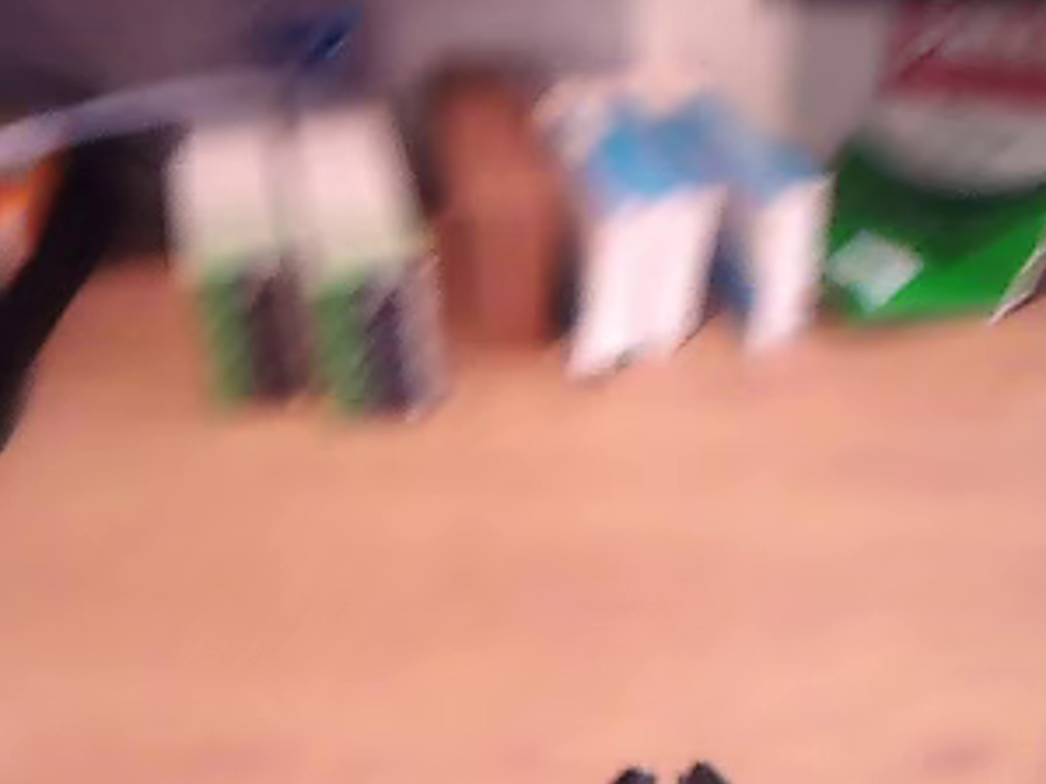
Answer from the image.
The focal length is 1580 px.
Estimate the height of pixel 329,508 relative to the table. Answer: ~0.0 centimeters
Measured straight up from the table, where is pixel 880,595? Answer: ~0.0 centimeters
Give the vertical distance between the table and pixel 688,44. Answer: ~5.8 centimeters
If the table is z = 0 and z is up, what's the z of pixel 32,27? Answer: ~7.0 centimeters
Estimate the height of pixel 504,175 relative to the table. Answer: ~5.2 centimeters
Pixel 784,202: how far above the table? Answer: ~4.6 centimeters
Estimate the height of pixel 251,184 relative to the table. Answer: ~4.8 centimeters
